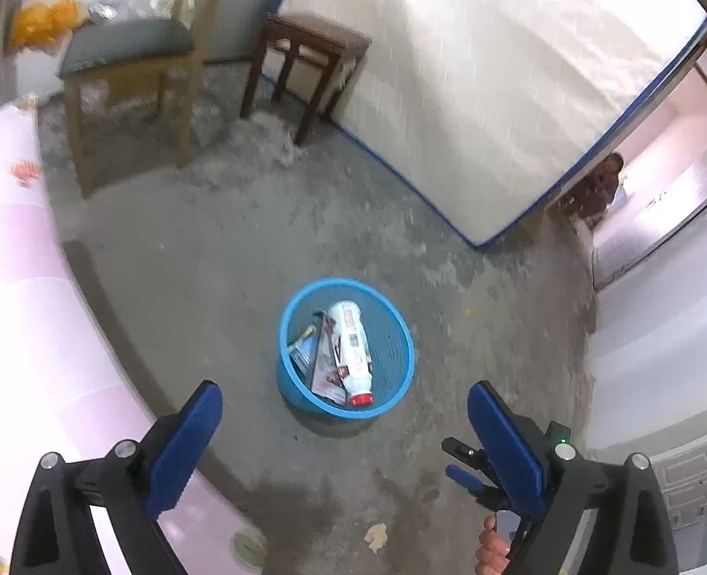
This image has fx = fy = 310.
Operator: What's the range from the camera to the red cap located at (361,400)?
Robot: It's about 19.3 in away.
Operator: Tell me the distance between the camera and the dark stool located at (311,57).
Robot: That's 31.3 in.
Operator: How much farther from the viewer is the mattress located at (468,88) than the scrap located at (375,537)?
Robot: The mattress located at (468,88) sits 12.4 in further back.
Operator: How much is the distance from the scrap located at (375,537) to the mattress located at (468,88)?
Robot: Just about 53.3 in.
